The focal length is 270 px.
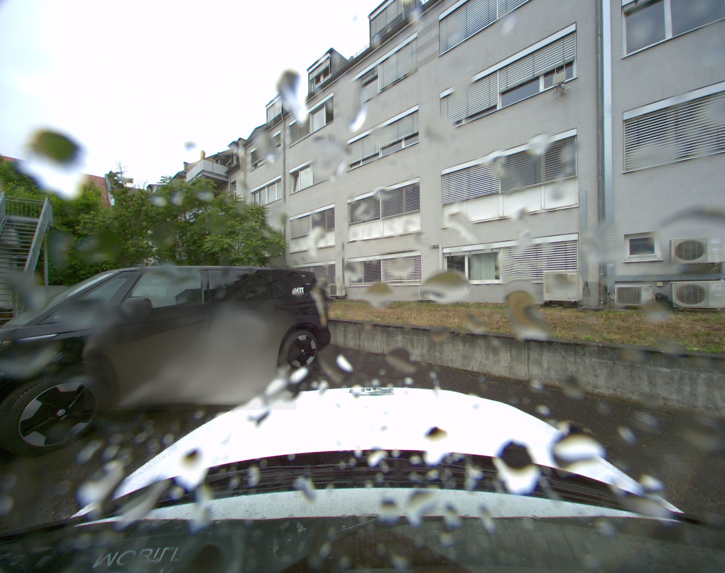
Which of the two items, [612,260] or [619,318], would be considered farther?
[612,260]

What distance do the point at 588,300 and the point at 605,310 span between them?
1.10 metres

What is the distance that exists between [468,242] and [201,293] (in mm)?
8890

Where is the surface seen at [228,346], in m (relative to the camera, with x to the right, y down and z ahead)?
(-1.99, 0.87, 3.89)

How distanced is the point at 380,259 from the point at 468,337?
8497mm

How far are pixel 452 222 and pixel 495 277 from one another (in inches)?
103

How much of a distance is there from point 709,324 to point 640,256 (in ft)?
11.2

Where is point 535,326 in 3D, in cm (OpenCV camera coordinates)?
(301, 74, 487)

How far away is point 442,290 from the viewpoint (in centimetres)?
1076

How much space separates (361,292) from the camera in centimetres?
1358

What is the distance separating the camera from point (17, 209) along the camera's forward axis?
1328cm

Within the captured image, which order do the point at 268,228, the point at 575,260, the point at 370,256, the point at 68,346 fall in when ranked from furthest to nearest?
the point at 268,228 → the point at 370,256 → the point at 575,260 → the point at 68,346

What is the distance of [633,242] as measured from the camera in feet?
24.3

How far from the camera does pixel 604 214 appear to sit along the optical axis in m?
7.61

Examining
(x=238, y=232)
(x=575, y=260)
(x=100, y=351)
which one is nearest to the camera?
(x=100, y=351)

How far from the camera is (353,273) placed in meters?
15.6

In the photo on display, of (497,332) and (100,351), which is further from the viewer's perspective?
(497,332)

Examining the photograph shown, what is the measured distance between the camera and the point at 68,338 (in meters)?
2.78

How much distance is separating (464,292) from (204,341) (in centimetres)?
879

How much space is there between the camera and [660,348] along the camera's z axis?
3246 mm

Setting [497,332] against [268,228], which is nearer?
[497,332]

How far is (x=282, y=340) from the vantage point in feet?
15.4

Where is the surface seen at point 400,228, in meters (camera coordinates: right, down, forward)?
(1.50, -2.49, 12.21)
